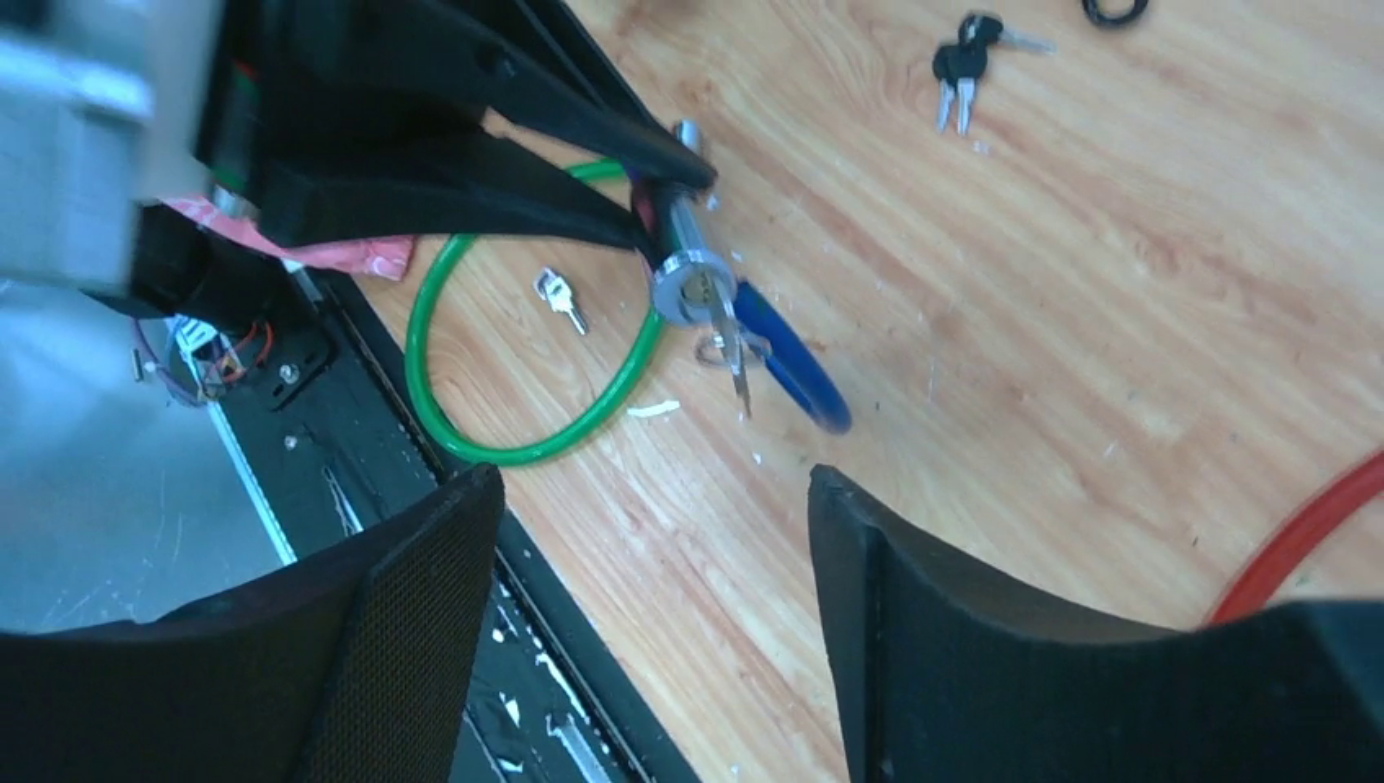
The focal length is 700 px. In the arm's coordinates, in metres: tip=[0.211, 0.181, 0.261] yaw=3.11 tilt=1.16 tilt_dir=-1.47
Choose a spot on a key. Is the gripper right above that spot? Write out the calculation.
Key: at (555, 292)
Spot straight below the gripper: (810, 546)
Gap right in the image ≈ -0.158 m
Gap up in the image ≈ 0.164 m
Image right, in the arm's axes = (cos(yaw), sin(yaw)) = (cos(3.11), sin(3.11)) = (-1.000, 0.032)
Image up, in the arm's axes = (-sin(yaw), cos(yaw)) = (-0.032, -1.000)
Move = gap right · image right + gap up · image up = -0.158 · (-1.000, 0.032) + 0.164 · (-0.032, -1.000) = (0.153, -0.169) m
Target = tip + move = (0.211, 0.181) + (0.153, -0.169) = (0.364, 0.012) m
Length of the move = √(0.153² + (-0.169)²) = 0.228 m
Lined up (within 0.02 m)? 0.228 ≥ 0.02, so no
